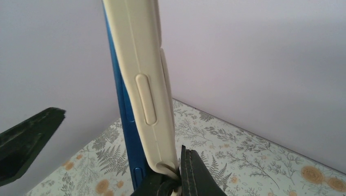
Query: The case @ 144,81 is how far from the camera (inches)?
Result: 2.0
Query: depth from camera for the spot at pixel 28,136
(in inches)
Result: 4.1
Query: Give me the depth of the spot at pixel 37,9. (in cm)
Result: 48.6
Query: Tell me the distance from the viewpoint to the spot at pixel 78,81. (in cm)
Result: 61.7
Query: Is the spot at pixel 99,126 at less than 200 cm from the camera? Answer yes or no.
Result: Yes.
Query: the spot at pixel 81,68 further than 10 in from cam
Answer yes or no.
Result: Yes.
